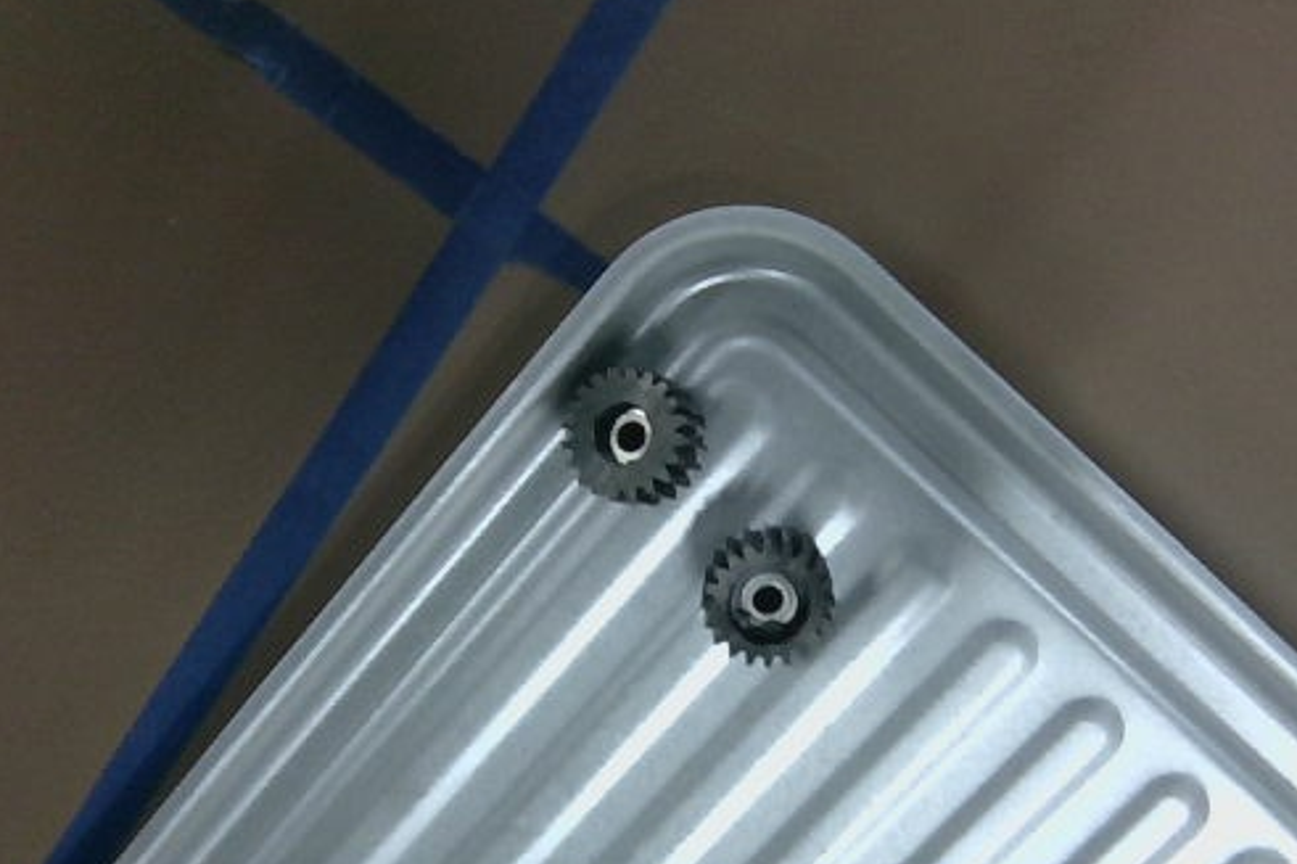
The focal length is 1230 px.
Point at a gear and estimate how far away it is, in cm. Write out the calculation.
Position in the image: (767, 598)
Edges: (754, 529), (780, 658)
Apparent span = sqrt((780 - 754)^2 + (658 - 529)^2) = 132 px
Actual span: about 2.2 cm
Distance = focal length * actual span / apparent span = 1230 * 2.2 / 132 = 20.5 cm
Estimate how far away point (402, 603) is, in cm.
21.2
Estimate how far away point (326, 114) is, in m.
0.20
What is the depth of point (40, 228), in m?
0.21
